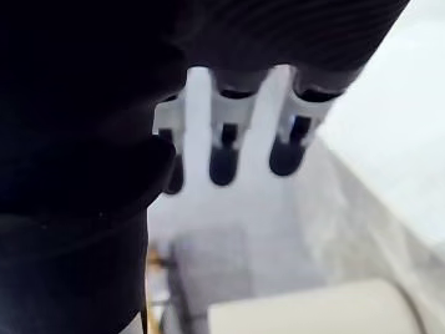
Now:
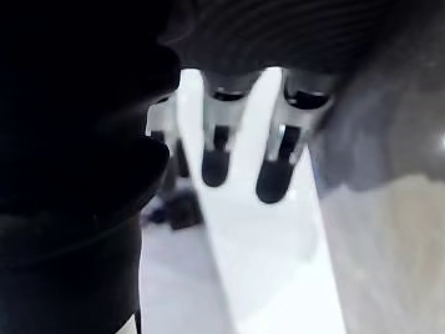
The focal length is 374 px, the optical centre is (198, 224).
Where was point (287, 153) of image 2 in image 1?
on the gripper
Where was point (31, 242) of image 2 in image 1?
on the gripper
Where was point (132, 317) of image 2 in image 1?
on the gripper
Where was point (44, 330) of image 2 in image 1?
on the gripper
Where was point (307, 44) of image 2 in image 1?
on the gripper
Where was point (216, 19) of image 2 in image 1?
on the gripper
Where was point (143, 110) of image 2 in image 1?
on the gripper
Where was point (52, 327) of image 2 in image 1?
on the gripper
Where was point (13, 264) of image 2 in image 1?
on the gripper
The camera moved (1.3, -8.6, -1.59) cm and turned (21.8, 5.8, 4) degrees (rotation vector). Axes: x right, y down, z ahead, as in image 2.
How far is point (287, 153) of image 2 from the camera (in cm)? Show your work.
In image 1: it moves with the camera, so can't triangulate
Estimated depth ≈ 15.4 cm
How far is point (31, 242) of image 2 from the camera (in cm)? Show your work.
In image 1: it moves with the camera, so can't triangulate
Estimated depth ≈ 6.4 cm
